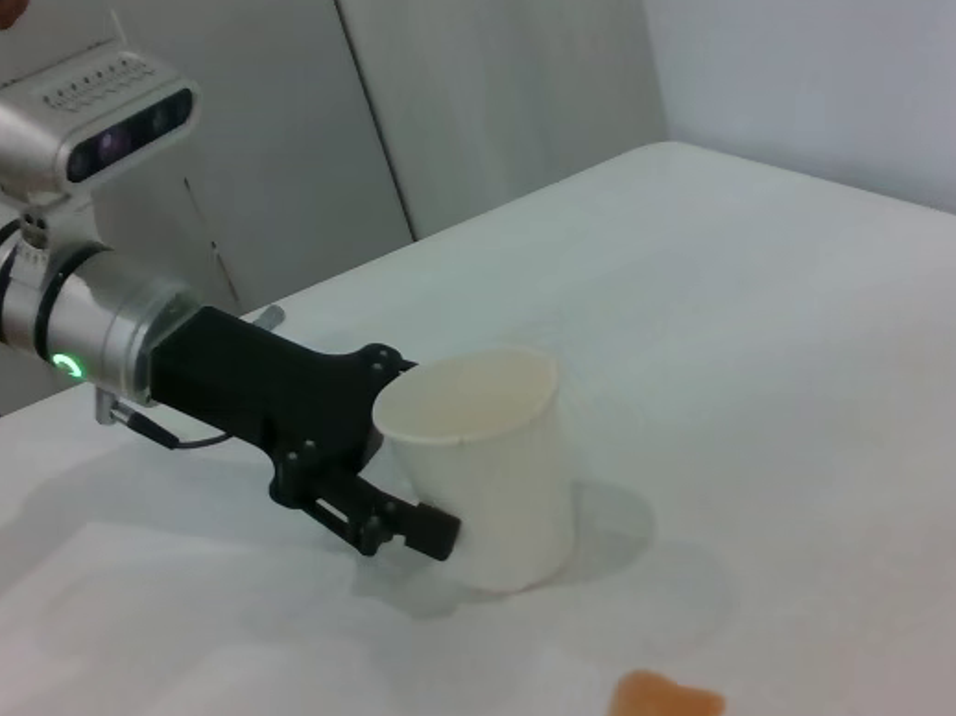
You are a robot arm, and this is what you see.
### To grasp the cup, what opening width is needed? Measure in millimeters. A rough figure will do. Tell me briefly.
62 millimetres wide.

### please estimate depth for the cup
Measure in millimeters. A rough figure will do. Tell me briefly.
Roughly 409 millimetres from the viewpoint.

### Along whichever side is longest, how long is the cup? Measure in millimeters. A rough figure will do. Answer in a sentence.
I'd say 96 millimetres.

